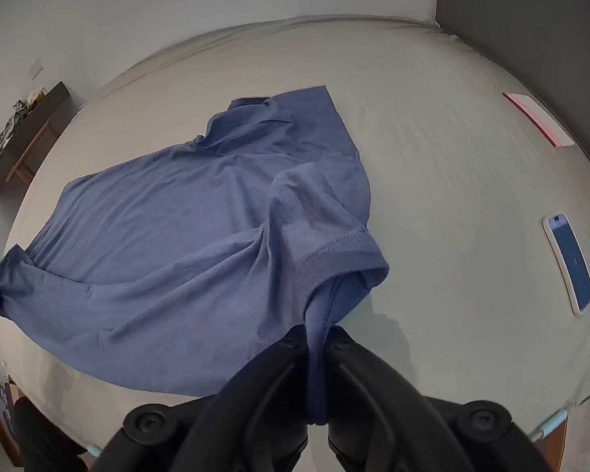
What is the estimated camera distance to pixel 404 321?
0.188 m

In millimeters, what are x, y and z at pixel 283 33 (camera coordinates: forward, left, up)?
(631, 60, 744)

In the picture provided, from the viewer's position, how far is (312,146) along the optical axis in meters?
0.285

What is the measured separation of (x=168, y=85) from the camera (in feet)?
1.760

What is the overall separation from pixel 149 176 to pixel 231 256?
22.6cm

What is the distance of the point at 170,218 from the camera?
27.3 cm

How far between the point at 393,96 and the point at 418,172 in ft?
0.643

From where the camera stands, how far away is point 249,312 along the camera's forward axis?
204mm

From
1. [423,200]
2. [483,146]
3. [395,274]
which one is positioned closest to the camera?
[395,274]

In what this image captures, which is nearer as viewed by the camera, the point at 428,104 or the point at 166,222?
the point at 166,222

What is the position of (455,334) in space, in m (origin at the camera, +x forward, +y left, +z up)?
(0.172, -0.152, -0.097)

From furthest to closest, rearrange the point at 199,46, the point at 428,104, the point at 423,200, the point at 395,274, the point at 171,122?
the point at 199,46
the point at 171,122
the point at 428,104
the point at 423,200
the point at 395,274

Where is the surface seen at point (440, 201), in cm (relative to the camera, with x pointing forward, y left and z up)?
(23.8, -17.5, 4.2)

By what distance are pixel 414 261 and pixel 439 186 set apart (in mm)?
112

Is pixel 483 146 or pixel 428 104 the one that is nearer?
pixel 483 146

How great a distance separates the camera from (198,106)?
0.417 metres

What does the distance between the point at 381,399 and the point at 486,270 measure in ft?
0.754

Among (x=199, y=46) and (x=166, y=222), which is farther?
(x=199, y=46)

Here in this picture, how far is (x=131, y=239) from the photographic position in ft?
0.877

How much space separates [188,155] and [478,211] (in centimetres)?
41.0

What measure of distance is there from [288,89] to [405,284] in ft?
1.320

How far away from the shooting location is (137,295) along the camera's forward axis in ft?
0.744

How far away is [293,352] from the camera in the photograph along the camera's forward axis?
85mm
